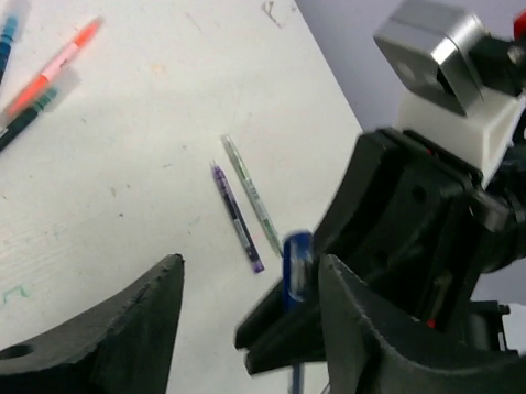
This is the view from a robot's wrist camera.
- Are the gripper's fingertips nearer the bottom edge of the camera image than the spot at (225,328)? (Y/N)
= N.
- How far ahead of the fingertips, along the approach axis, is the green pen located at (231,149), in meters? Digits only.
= 0.264
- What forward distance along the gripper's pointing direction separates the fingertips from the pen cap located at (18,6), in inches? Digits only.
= 10.6
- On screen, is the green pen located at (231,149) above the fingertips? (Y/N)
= Y.
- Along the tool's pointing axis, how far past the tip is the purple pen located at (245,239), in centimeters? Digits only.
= 17.1
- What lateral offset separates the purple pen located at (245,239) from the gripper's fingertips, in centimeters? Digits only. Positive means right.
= -2.6
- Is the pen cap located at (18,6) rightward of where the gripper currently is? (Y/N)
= N.
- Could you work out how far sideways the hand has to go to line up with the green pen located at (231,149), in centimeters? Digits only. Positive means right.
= -4.3
